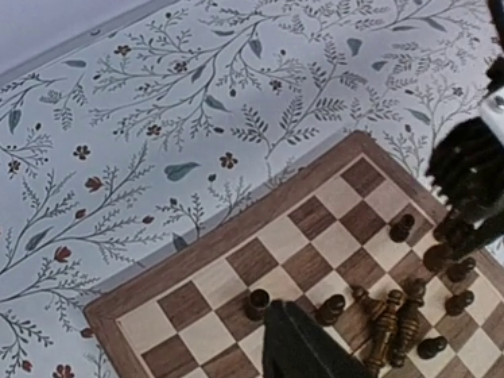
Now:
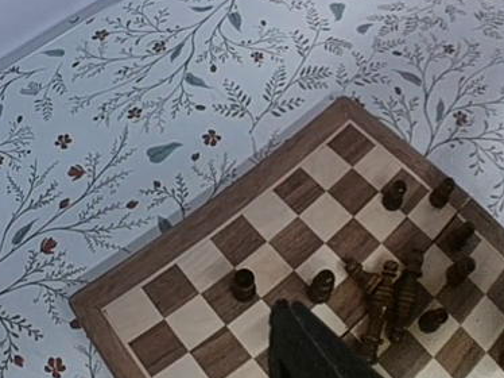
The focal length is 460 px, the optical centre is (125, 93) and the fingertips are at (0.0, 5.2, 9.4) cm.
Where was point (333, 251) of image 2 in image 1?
[342, 278]
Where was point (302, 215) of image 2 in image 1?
[314, 241]
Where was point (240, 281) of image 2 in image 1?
[255, 301]
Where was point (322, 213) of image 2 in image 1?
[333, 241]
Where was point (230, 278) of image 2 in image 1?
[244, 297]
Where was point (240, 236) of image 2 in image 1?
[254, 258]
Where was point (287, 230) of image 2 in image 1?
[299, 254]
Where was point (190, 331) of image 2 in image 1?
[202, 346]
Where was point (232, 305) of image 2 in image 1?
[244, 323]
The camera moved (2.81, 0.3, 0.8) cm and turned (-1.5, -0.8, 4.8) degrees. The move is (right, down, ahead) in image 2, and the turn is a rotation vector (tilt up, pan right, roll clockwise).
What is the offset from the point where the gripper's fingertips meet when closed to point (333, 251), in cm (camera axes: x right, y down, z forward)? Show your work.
Match in image 1: (342, 278)
Lens distortion: too large to triangulate
Depth by eye ≈ 29.1 cm
Right of the camera ≈ 14.8 cm
Down from the camera ≈ 11.2 cm
From the fingertips = (right, down, depth) - fingertips = (14.8, 11.2, 29.1) - (0.0, 5.2, 9.4) = (14.8, 6.0, 19.7) cm
Would the fingertips close on that exact spot? no
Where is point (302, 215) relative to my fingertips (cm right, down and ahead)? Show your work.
Match in image 1: (314, 241)
Lens distortion: too large to triangulate
Depth by eye ≈ 31.6 cm
Right of the camera ≈ 13.1 cm
Down from the camera ≈ 9.0 cm
From the fingertips = (right, down, depth) - fingertips = (13.1, 9.0, 31.6) - (0.0, 5.2, 9.4) = (13.1, 3.8, 22.2) cm
Would the fingertips close on that exact spot? no
